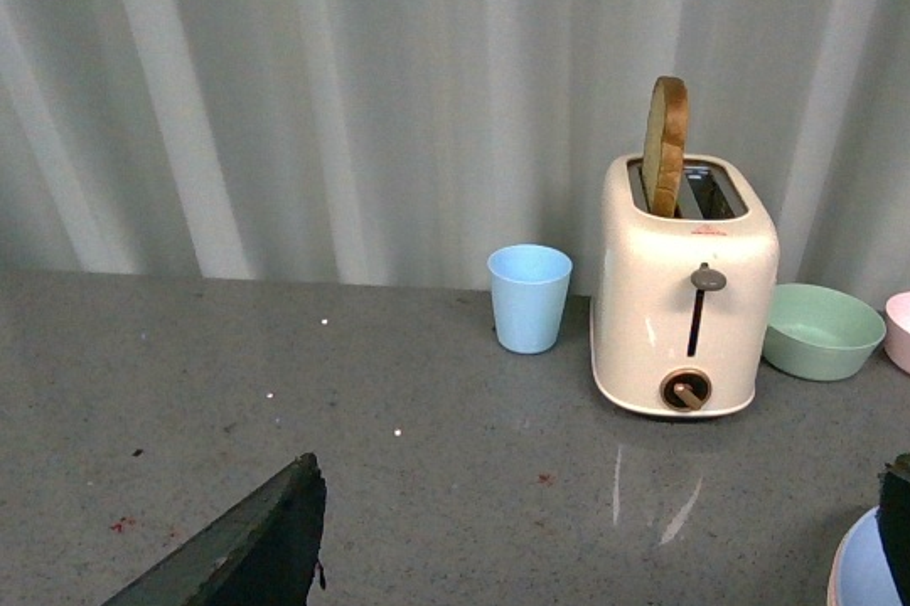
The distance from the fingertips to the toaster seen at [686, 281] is 39.8 centimeters.
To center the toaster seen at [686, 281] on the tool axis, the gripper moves 9.8 centimeters right and 13.7 centimeters down.
